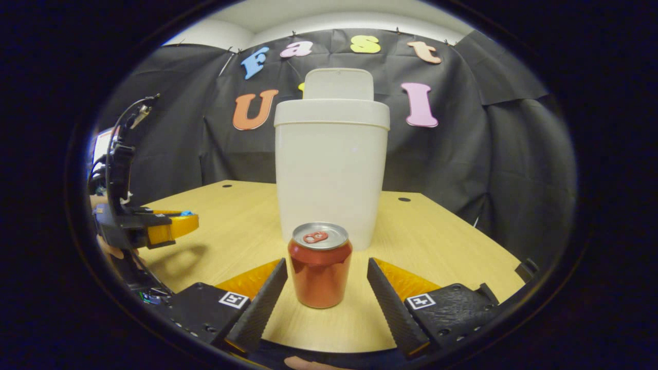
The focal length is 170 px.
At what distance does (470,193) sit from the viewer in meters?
0.664

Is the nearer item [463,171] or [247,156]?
[463,171]

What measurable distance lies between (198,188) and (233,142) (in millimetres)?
394

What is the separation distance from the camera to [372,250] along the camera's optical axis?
31.1cm

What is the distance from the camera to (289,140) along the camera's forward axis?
25.7 cm

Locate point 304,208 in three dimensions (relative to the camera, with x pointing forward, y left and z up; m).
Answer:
(0.294, 0.050, -0.039)

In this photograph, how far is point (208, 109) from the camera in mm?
799

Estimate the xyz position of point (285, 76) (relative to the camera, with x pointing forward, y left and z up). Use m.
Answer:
(0.744, 0.280, 0.785)

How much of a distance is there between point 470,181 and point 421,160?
0.332m

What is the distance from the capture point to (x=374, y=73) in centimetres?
65.7

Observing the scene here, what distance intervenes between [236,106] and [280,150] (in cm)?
94.6

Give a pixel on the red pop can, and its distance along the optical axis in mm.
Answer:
(320, 265), 134 mm

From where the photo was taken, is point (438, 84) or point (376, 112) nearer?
point (376, 112)

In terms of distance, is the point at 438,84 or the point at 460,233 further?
the point at 438,84

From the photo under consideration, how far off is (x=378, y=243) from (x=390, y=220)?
0.149 meters

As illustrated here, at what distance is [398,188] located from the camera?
79.4 cm

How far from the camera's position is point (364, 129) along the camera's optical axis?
0.785 feet

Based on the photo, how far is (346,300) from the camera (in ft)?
0.574

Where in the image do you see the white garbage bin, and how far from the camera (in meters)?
(331,174), 0.269 meters
